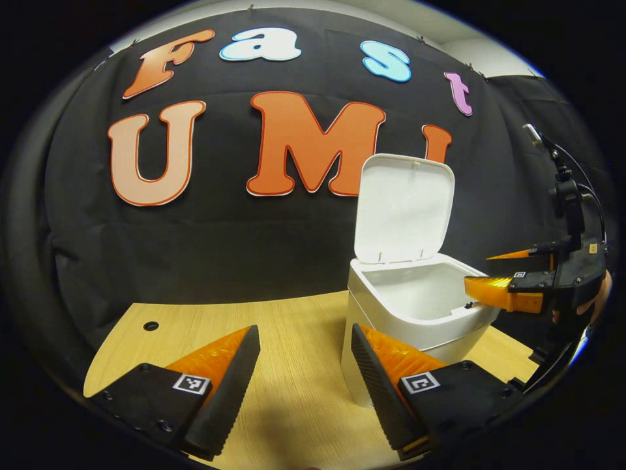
- Tell me: the point at 403,329 or the point at 439,297, which is nearer the camera?
- the point at 403,329
- Let me know the depth of the point at 262,191. In inches, please. Spell it out.
- nineteen inches
- Out of the point at 338,139 and the point at 376,382, which is closer in?
- the point at 376,382
- What's the depth to the point at 335,344 in inches? Spell it out.
- nineteen inches
- From where this photo was taken, how far away is the point at 159,275 in inches? Spell it out.
- nineteen inches
